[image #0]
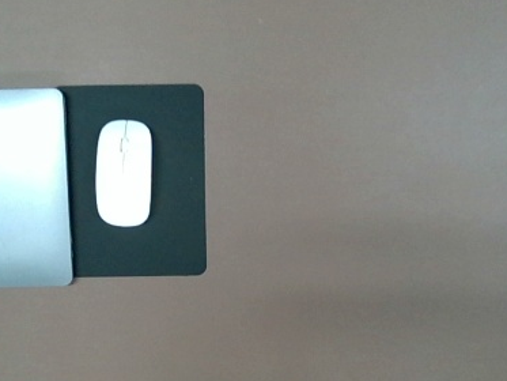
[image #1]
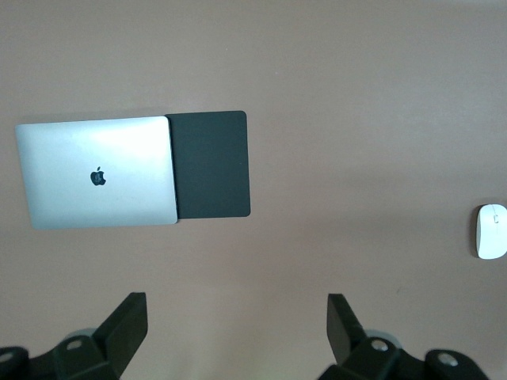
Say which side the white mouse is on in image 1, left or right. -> right
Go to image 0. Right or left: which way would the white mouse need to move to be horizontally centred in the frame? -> right
